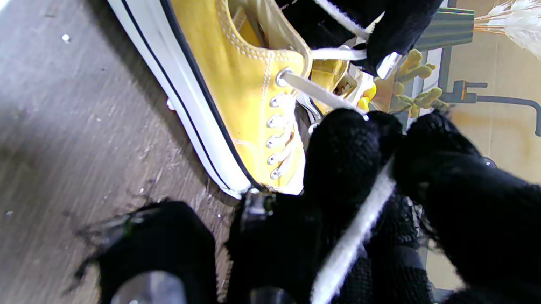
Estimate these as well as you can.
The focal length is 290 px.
farther item, point <414, 26> vs point <434, 172> - point <414, 26>
shallower of point <219, 77> and point <309, 36> - point <219, 77>
distance between point <309, 36> and point <517, 168> - 49.7 cm
distance camera to point <271, 153> - 21.3 cm
point <234, 168> observed depth - 19.9 cm
range to point <517, 168> - 46.6 cm
